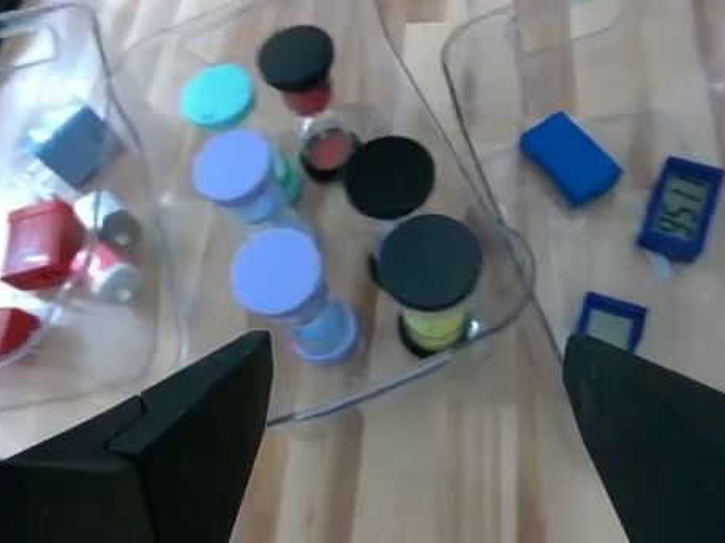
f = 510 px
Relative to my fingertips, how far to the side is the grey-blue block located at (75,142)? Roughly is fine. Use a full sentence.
Seen from the wrist camera, the grey-blue block located at (75,142) is offset from the fingertips by 24 cm to the left.
